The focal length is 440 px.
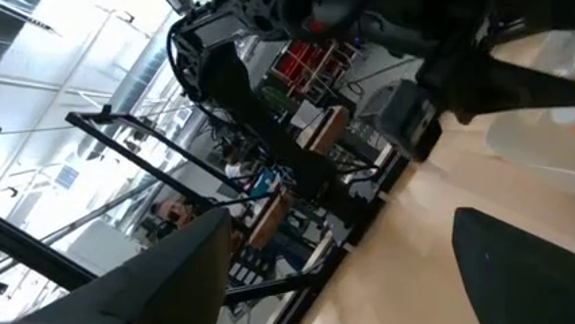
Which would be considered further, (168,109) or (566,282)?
(168,109)

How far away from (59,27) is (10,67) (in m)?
0.536

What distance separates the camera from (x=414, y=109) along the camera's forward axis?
251 mm

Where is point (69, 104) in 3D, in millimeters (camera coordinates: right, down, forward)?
(-2238, -596, 4563)

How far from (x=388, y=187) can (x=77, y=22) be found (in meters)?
4.048

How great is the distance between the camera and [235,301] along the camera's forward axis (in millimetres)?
785

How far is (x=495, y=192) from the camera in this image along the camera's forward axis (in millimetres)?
452

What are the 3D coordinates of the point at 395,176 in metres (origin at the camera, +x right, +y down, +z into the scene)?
(0.195, 0.026, 0.774)

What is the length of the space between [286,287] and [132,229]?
4.242 meters

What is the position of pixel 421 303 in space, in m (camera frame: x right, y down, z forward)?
(0.144, 0.151, 0.461)

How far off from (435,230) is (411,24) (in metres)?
0.320

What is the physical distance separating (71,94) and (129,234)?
1542 mm

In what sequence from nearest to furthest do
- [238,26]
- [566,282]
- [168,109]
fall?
[566,282]
[238,26]
[168,109]

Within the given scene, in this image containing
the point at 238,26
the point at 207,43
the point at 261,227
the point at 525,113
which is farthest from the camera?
the point at 261,227

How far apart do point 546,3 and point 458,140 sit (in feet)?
1.275

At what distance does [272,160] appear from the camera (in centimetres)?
70.8

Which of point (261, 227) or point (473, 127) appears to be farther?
point (261, 227)

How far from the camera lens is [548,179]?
333 mm

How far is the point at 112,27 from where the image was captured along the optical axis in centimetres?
448.7

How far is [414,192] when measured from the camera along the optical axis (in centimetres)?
66.4

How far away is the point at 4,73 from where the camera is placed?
3.561m

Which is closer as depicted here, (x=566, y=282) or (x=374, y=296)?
(x=566, y=282)

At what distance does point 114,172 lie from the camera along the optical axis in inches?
190.16
